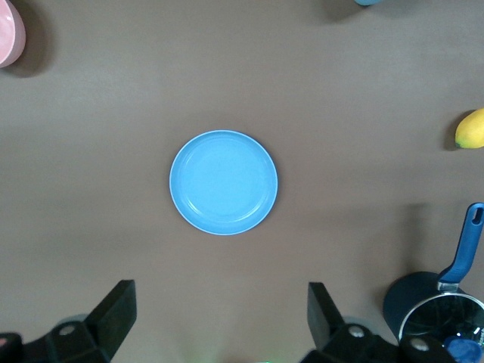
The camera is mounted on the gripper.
<question>Does the blue plate at (222, 174) measure less than 40 centimetres from side to side?
1. Yes
2. No</question>
<answer>1</answer>
<question>For this image, determine the depth of the pink plate at (13, 35).
1. 22.2 centimetres
2. 46.4 centimetres</question>
<answer>2</answer>
<question>What's the camera depth reading for the blue plate at (222, 174)?
1. 55.4 centimetres
2. 18.9 centimetres
3. 32.4 centimetres</question>
<answer>1</answer>
<question>Work out how far the pink plate at (13, 35) is from the blue plate at (222, 174).
1. 27.8 centimetres
2. 84.7 centimetres
3. 40.3 centimetres
4. 58.5 centimetres</question>
<answer>3</answer>
